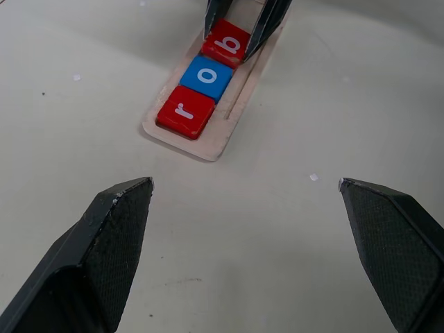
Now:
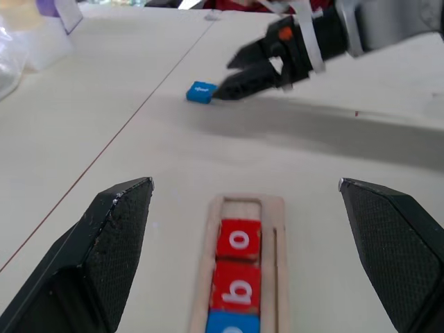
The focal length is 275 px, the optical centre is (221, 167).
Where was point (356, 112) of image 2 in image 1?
out of view
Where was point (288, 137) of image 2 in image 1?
out of view
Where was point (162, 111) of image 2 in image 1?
out of view
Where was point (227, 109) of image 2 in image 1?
out of view
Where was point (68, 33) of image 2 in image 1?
out of view
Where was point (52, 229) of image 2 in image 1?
out of view
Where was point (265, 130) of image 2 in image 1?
out of view
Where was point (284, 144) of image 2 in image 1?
out of view
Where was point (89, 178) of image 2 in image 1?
out of view
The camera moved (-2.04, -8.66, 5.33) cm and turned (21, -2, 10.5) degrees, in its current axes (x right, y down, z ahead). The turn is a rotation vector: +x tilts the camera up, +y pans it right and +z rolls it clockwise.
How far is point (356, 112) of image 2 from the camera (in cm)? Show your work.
Match in image 1: out of view, so can't triangulate
Estimated depth ≈ 31.2 cm
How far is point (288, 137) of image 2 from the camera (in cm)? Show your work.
Match in image 1: out of view, so can't triangulate
Estimated depth ≈ 28.6 cm
